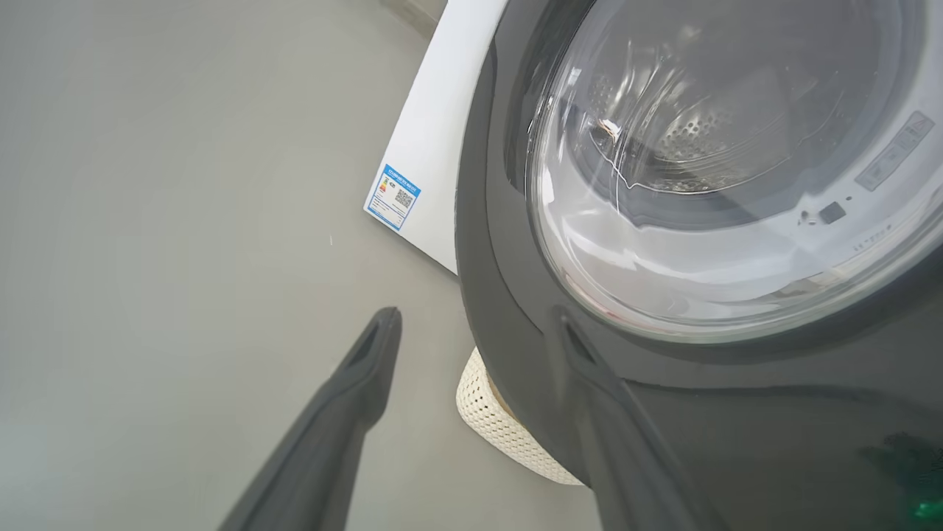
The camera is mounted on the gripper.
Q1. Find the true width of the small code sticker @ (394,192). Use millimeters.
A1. Around 72 millimeters, I'd say.

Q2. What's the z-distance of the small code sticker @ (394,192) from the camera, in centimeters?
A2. Around 63.3 centimeters.

